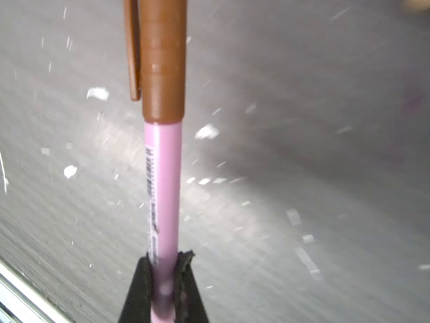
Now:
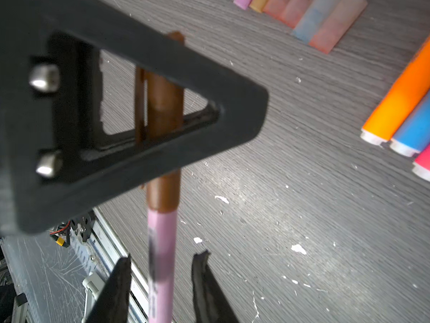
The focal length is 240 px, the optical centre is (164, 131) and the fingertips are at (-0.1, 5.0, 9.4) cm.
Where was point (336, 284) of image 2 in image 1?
[255, 163]
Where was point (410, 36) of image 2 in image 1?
out of view
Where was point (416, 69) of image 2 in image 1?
out of view
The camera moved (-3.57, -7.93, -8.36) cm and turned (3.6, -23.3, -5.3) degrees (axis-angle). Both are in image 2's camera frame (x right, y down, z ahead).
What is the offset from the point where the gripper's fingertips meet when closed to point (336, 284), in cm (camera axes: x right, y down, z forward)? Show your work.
Same point in image 1: (255, 163)
Lens distortion: small, but non-square pixels can throw off triangulation
Estimated depth: about 18.7 cm
Right of the camera: about 13.5 cm
Down from the camera: about 11.2 cm
Offset = (right, down, depth) - fingertips = (13.5, 11.2, 18.7) - (-0.1, 5.0, 9.4) = (13.6, 6.2, 9.3) cm
Between the fingers? no
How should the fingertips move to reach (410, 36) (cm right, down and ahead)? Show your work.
Same point in image 1: out of view, so can't triangulate
Estimated depth: about 15.0 cm
Right of the camera: about 15.5 cm
Down from the camera: about -5.6 cm
Offset = (right, down, depth) - fingertips = (15.5, -5.6, 15.0) - (-0.1, 5.0, 9.4) = (15.6, -10.6, 5.6) cm
Between the fingers? no
